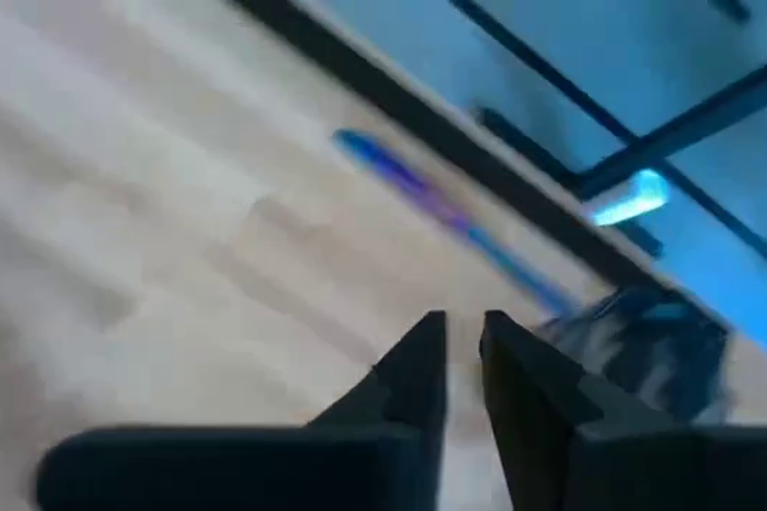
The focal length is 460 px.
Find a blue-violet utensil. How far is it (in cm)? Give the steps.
Location: (445, 215)
Opposite edges: (341, 129), (572, 312)
Size in the image = √((572 − 341)² + (312 − 129)²) = 295 px
Real size ≈ 20.4 cm
Distance = focal length × real size ÷ size in the image = 460 × 20.4 ÷ 295 = 31.8 cm
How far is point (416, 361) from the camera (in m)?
0.077
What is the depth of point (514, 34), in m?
1.531
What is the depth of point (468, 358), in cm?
29.6
